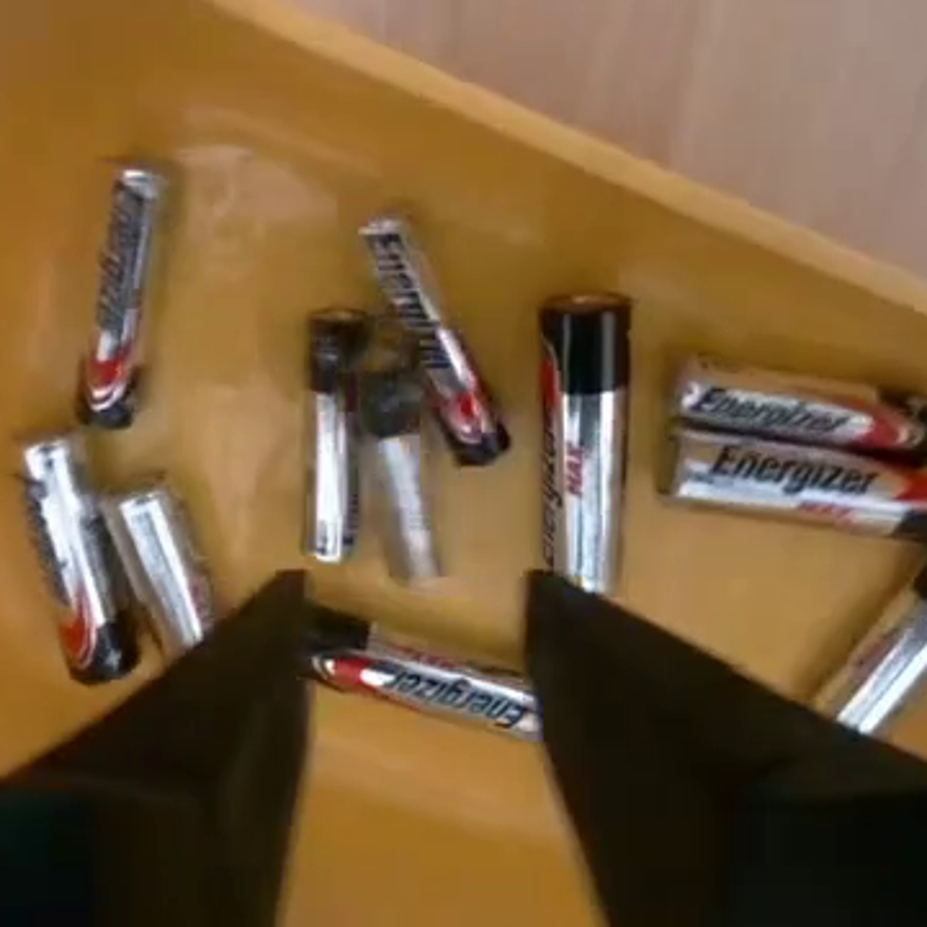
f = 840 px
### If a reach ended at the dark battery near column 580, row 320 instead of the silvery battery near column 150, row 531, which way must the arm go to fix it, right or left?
left

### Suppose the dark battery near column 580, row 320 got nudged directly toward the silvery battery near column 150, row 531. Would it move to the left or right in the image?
left

